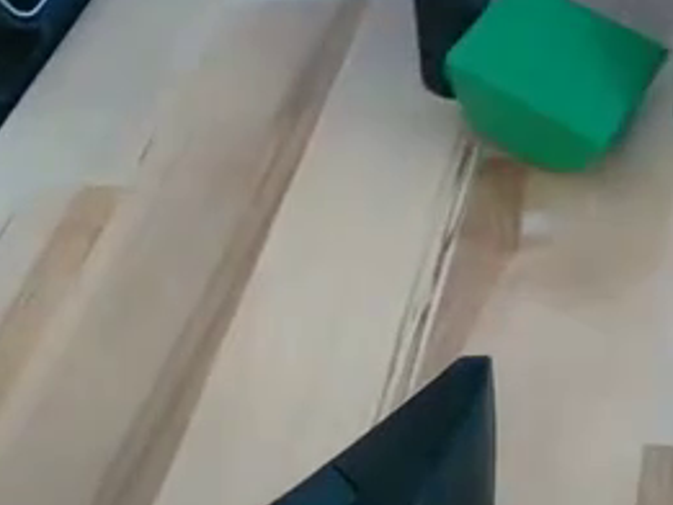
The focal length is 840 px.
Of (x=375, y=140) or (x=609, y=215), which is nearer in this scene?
(x=609, y=215)

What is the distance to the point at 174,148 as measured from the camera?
8.85 inches

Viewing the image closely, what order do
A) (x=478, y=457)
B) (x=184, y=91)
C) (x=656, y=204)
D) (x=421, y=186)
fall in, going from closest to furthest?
(x=478, y=457), (x=656, y=204), (x=421, y=186), (x=184, y=91)

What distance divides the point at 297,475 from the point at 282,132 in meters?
0.089

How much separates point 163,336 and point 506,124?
85 mm

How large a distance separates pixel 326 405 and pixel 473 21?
3.43 inches

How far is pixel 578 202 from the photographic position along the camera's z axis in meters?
0.170

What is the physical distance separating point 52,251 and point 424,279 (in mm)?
94

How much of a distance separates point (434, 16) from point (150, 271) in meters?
0.085

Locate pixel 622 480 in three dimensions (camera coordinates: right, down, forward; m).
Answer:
(0.048, 0.039, 0.135)

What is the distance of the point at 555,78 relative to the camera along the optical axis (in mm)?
164

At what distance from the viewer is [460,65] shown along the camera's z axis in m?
0.170

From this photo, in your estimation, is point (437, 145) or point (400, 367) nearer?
point (400, 367)

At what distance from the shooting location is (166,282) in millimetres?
199

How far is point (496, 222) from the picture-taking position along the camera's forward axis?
175 mm

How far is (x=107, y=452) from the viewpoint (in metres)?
0.178

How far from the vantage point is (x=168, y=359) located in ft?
0.610

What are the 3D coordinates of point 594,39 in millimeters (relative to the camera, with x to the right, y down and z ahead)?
(52, -44, 165)

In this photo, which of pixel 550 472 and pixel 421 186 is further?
pixel 421 186

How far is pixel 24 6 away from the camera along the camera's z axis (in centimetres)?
26.0

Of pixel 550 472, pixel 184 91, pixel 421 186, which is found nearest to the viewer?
pixel 550 472

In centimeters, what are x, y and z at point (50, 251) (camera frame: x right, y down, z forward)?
(-6.4, 0.0, 21.8)

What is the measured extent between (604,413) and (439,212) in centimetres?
6.0
